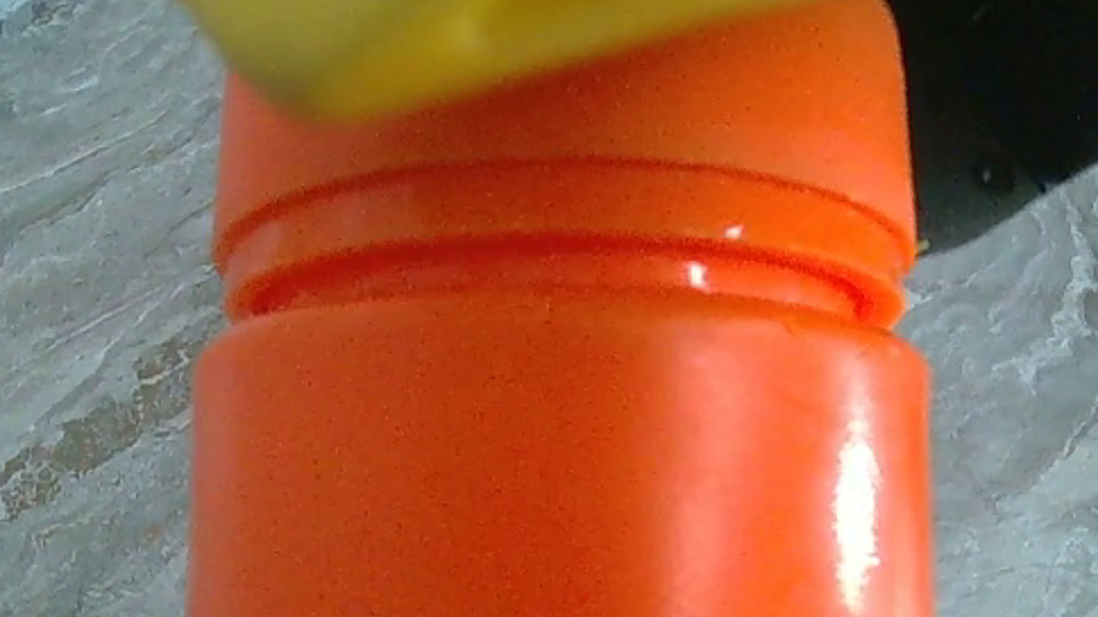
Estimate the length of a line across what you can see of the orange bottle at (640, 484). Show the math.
True size ≈ 4.9 cm
Opposite edges: (193, 484), (928, 484)
Size in pixels = 928 − 193 = 735 px
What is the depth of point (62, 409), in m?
0.37
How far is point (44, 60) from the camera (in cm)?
49.2
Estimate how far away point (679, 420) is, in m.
0.05
